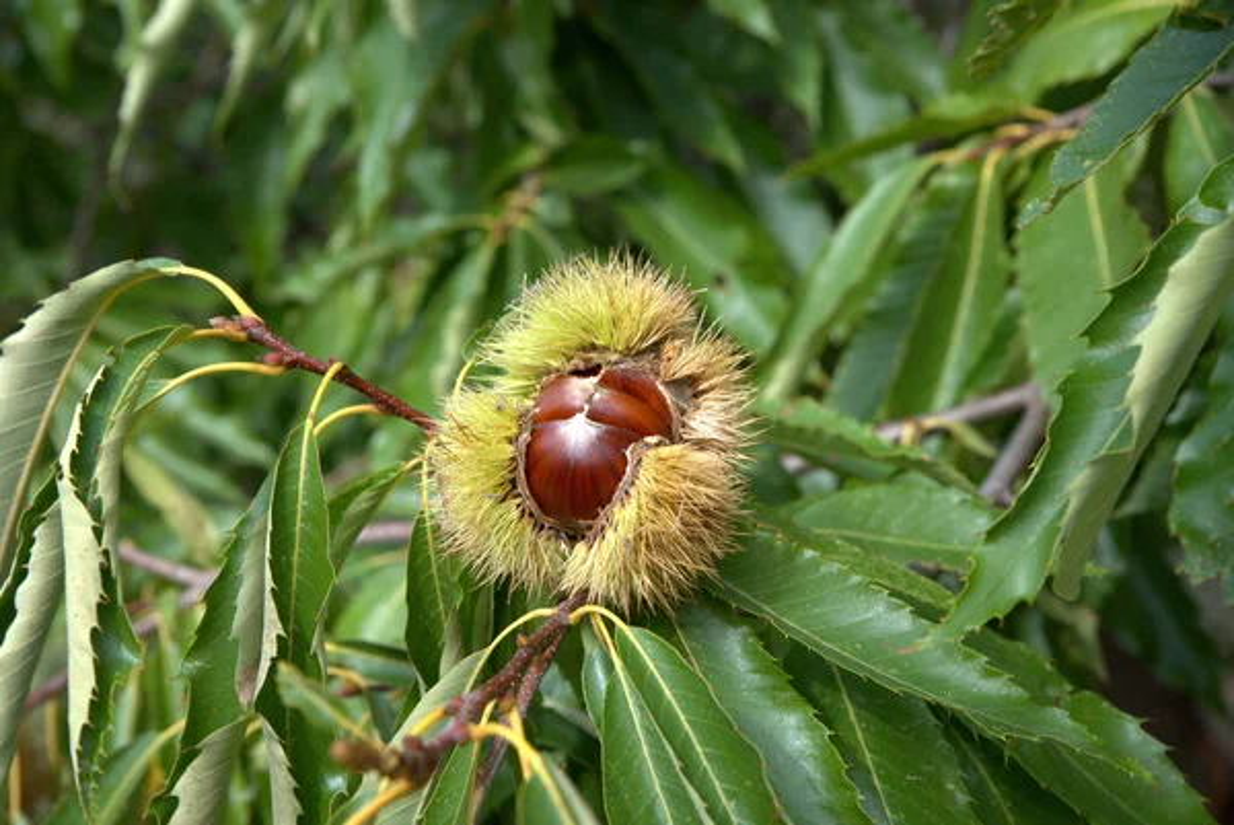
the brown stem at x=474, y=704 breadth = 5 mm.
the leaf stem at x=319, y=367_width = 3 mm.
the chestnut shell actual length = 41 mm.
